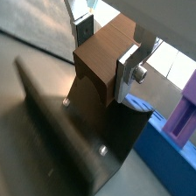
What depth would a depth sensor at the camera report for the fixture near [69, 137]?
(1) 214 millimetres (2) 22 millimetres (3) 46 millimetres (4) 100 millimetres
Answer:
4
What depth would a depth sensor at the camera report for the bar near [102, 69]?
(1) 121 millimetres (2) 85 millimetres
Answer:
1
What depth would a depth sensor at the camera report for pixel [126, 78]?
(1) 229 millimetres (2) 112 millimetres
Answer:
2
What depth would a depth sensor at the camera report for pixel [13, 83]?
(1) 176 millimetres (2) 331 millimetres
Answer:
1
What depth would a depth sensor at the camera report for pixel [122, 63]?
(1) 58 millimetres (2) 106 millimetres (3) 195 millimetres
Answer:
2
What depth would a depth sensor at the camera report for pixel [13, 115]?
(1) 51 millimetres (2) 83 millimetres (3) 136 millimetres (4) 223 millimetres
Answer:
3
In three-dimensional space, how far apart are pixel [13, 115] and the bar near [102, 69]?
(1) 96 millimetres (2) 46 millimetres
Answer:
1
